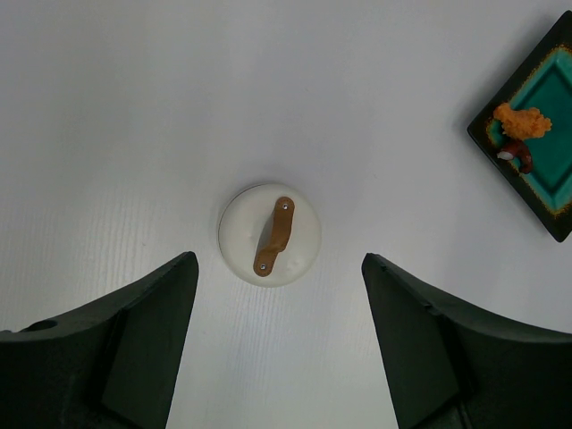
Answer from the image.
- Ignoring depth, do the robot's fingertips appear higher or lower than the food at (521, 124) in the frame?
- Lower.
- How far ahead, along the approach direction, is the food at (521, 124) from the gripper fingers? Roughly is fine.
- 26 cm.
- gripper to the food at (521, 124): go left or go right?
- Right.
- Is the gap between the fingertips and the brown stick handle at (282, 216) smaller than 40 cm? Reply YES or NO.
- YES.
